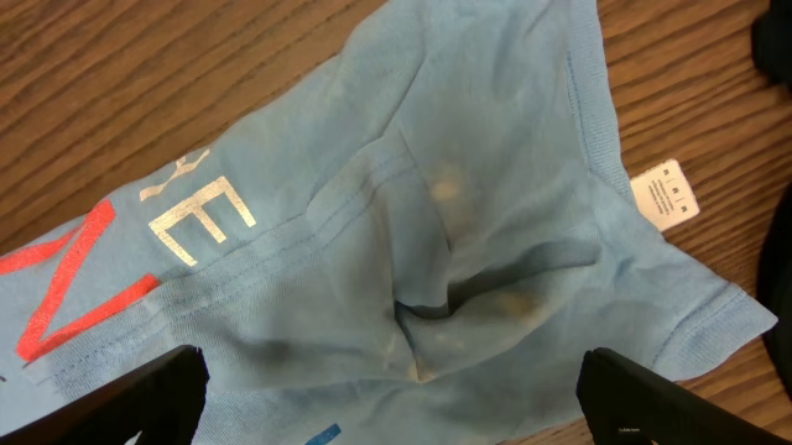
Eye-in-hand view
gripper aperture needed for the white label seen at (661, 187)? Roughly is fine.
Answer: approximately 23 mm
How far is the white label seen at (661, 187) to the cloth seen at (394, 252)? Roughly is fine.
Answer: approximately 118 mm
